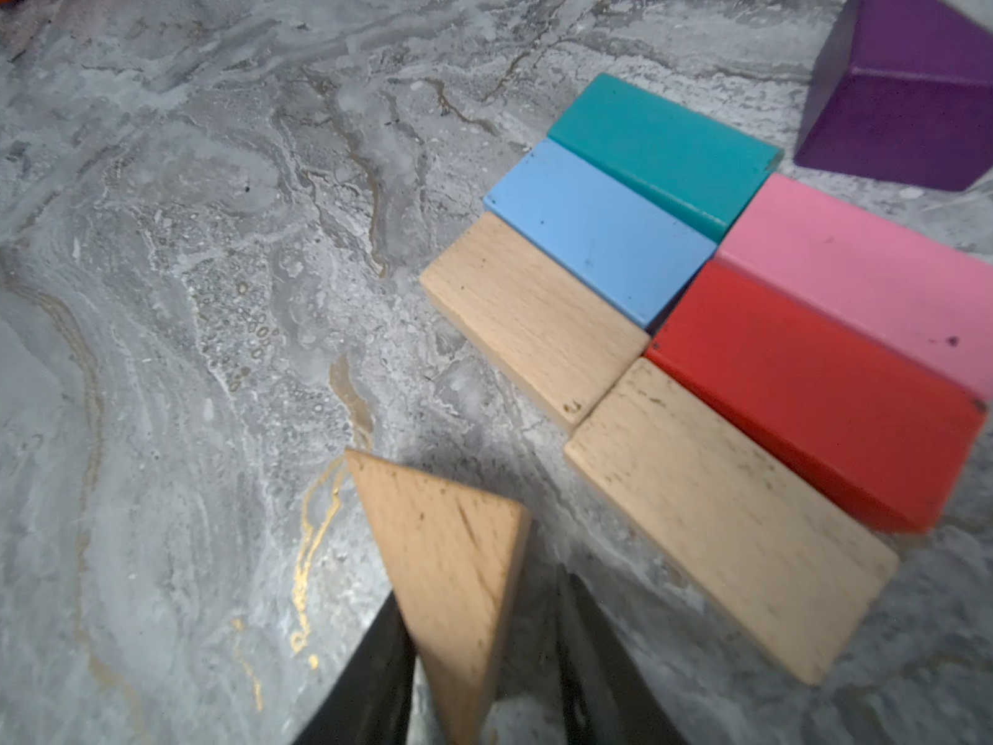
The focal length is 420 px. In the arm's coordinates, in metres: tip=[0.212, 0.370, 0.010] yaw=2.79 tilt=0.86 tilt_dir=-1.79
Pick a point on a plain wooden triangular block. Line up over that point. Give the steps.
Plain wooden triangular block: pixel (449, 547)
Where the gripper would land: (492, 601)
Gap right in the picture: about -0.005 m
Gap up in the picture: about 0.011 m
Picture right, in the arm's axes = (cos(yaw), sin(yaw)) = (cos(2.79), sin(2.79)) = (-0.939, 0.344)
Picture up, in the arm's axes = (-sin(yaw), cos(yaw)) = (-0.344, -0.939)
Move = gap right * picture right + gap up * picture up = -0.005 * (-0.939, 0.344) + 0.011 * (-0.344, -0.939) = (0.001, -0.012) m
Goal = tip + move = (0.212, 0.370) + (0.001, -0.012) = (0.213, 0.358) m
Length of the move = sqrt(0.001^2 + (-0.012)^2) = 0.012 m
Lined up to begin with (within 0.02 m)? 0.012 < 0.02, so yes
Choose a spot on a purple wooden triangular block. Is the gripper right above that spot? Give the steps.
Purple wooden triangular block: pixel (919, 97)
Where the gripper would land: (492, 601)
Gap right in the picture: about 0.106 m
Gap up in the picture: about 0.105 m
Picture right, in the arm's axes = (cos(yaw), sin(yaw)) = (cos(2.79), sin(2.79)) = (-0.939, 0.344)
Picture up, in the arm's axes = (-sin(yaw), cos(yaw)) = (-0.344, -0.939)
Move = gap right * picture right + gap up * picture up = 0.106 * (-0.939, 0.344) + 0.105 * (-0.344, -0.939) = (-0.136, -0.062) m
Goal = tip + move = (0.212, 0.370) + (-0.136, -0.062) = (0.076, 0.308) m
Length of the move = sqrt((-0.136)^2 + (-0.062)^2) = 0.149 m
Lined up (within 0.02 m)? 0.149 >= 0.02, so no
